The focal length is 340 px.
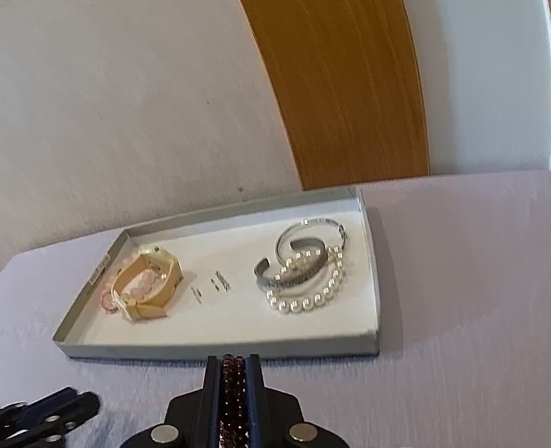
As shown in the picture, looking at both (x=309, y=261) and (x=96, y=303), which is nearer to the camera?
(x=309, y=261)

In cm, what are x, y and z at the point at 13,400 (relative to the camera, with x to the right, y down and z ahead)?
(-27.5, 17.7, 24.9)

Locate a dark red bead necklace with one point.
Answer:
(235, 414)

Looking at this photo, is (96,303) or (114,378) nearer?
(114,378)

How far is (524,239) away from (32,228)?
76.6 cm

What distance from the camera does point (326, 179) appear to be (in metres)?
0.422

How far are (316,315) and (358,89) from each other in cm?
24.4

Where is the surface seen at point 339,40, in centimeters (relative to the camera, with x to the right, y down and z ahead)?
(7.1, -19.4, 32.3)

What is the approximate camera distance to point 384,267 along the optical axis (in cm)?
28.9

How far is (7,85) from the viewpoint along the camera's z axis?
1.263 feet

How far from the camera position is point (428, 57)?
12.80 inches

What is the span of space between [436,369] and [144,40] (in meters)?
0.438

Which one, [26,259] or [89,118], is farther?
[26,259]

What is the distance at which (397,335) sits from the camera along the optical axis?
228 mm

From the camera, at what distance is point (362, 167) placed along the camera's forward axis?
40.5cm

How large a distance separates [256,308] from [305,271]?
0.052m

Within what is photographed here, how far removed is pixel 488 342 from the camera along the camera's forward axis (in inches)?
7.85

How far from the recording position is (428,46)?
31.9 centimetres
